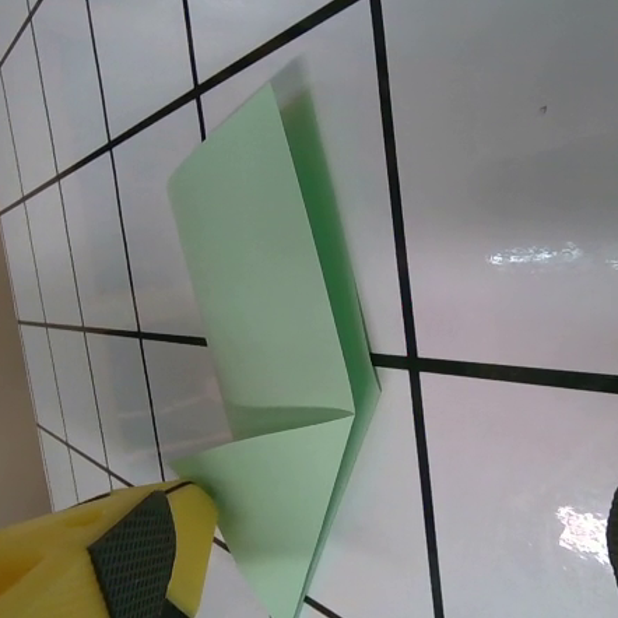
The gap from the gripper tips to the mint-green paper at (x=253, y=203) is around 14 centimeters.
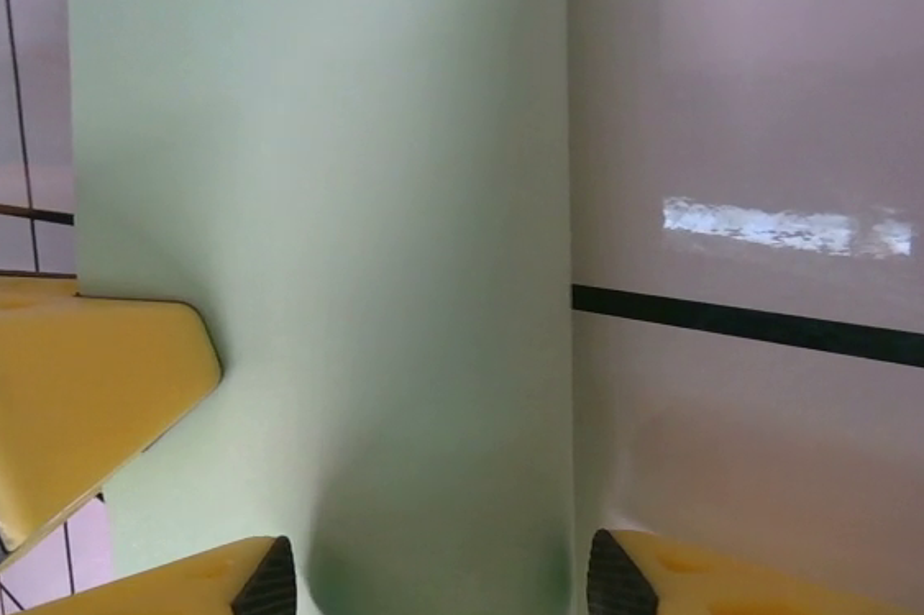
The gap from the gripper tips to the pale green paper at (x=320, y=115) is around 7 centimeters.
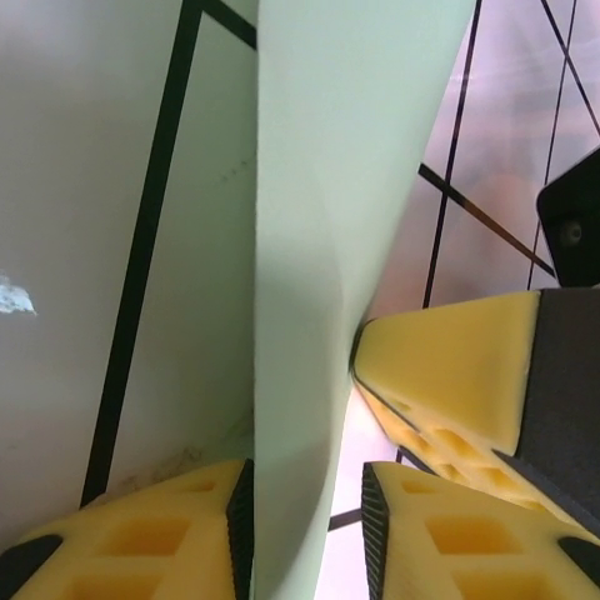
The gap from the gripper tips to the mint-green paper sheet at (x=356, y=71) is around 9 centimeters.
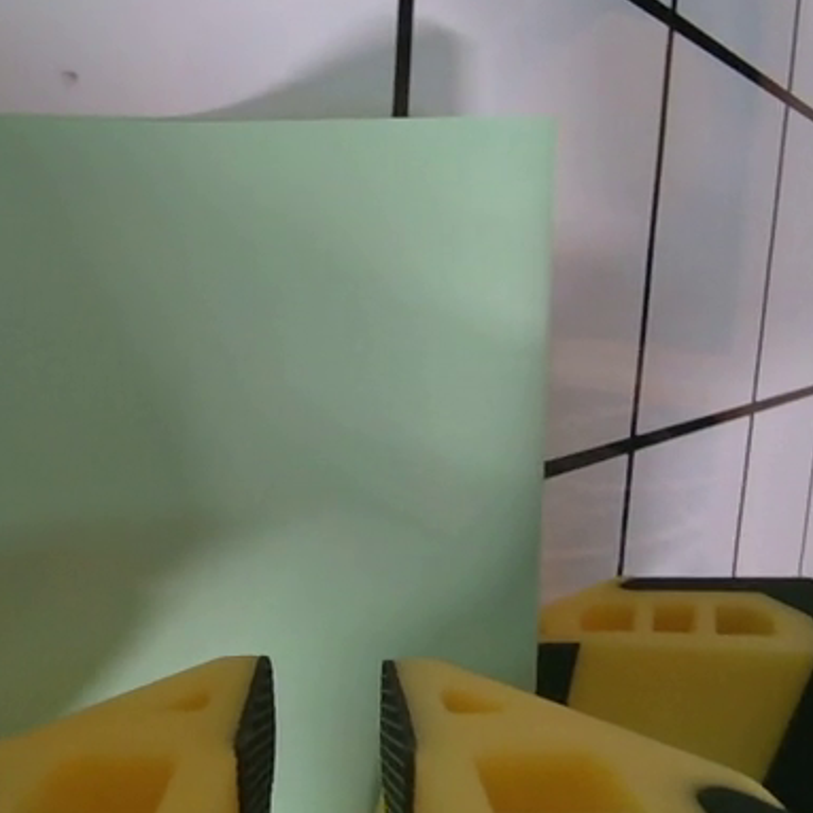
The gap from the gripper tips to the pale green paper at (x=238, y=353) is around 4 centimeters.
